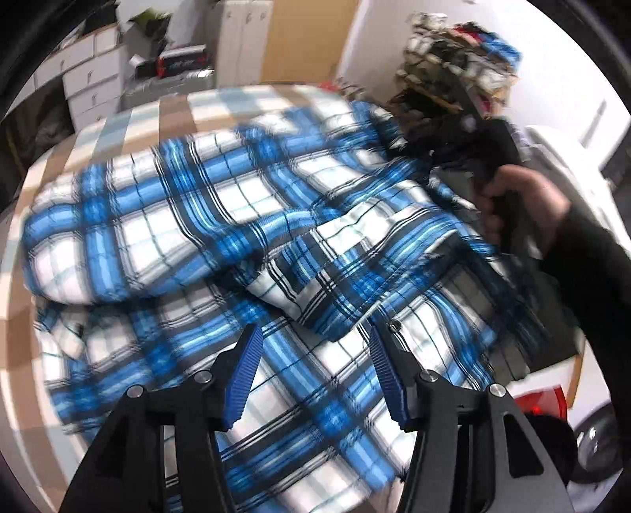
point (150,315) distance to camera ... 0.159 metres
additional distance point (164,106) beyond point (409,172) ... 0.102 metres
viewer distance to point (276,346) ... 0.172 metres
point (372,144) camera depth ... 0.277 metres
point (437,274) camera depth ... 0.235 metres
